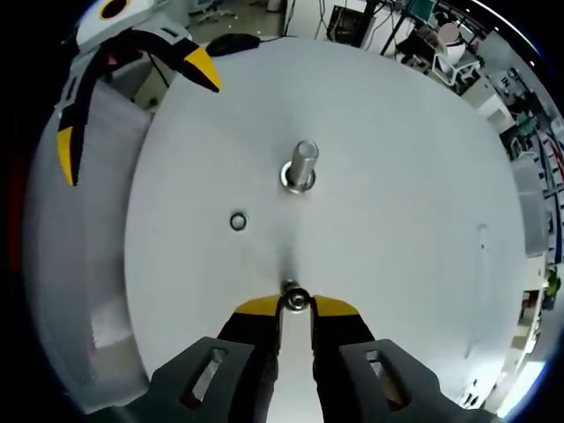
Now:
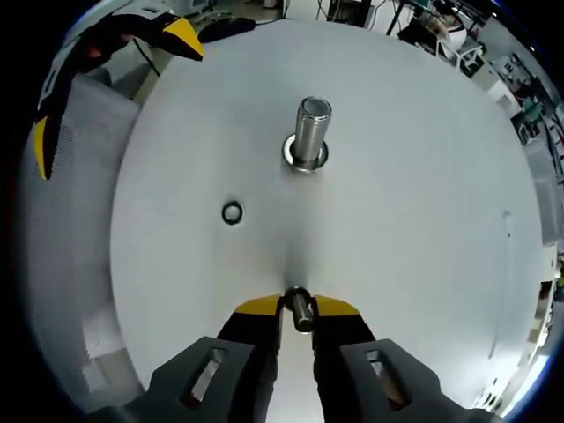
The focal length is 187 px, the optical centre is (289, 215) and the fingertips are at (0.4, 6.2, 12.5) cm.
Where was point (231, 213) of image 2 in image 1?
[237, 222]
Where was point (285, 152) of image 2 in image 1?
[281, 176]
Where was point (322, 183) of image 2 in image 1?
[313, 200]
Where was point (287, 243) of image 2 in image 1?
[282, 248]
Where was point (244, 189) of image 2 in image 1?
[246, 203]
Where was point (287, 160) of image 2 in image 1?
[283, 183]
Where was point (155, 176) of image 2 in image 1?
[168, 186]
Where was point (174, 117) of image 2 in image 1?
[186, 133]
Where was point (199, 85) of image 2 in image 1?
[208, 104]
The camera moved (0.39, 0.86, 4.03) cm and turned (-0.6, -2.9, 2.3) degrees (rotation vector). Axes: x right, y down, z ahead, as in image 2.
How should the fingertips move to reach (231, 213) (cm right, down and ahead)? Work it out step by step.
Same point in image 1: (237, 222)
Lens distortion: small
With the camera's turn undone = (237, 222) rotated by (0.6, 2.9, -2.3) degrees = (247, 222)
Shift in x = 247 − 231 = 16 px
Pixels from centre = 247 − 289 = -42 px
Depth = (focal length × move right − pixels from centre × move ahead) / shift = (187 × 0.39 − (-42) × 4.03) / 16 = (72.93 − (-169.26)) / 16 = 242.19 / 16 = 15.1 cm
Right of the camera ≈ -4.9 cm
Down from the camera ≈ -0.1 cm
From the fingertips = (right, down, depth) − fingertips = (-4.9, -0.1, 15.1) − (0.4, 6.2, 12.5) = (-5.3, -6.3, 2.6) cm
Between the fingers? no
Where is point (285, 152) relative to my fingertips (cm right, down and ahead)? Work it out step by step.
Same point in image 1: (281, 176)
Lens distortion: small
With the camera's turn undone = (281, 176) rotated by (0.6, 2.9, -2.3) degrees = (289, 174)
Shift in y = 174 − 152 = 22 px
Pixels from centre = 174 − 215 = -41 px
Depth = (focal length × move down − pixels from centre × move ahead) / shift = (187 × 0.86 − (-41) × 4.03) / 22 = (160.82 − (-165.23)) / 22 = 326.05 / 22 = 14.8 cm
Right of the camera = (x − centre x) × depth / focal length = (285 − 289) × 14.8 / 187 = -0.3 cm
Down from the camera = (y − centre y) × depth / focal length = (152 − 215) × 14.8 / 187 = -5.0 cm
From the fingertips = (right, down, depth) − fingertips = (-0.3, -5.0, 14.8) − (0.4, 6.2, 12.5) = (-0.7, -11.2, 2.3) cm
Between the fingers? no
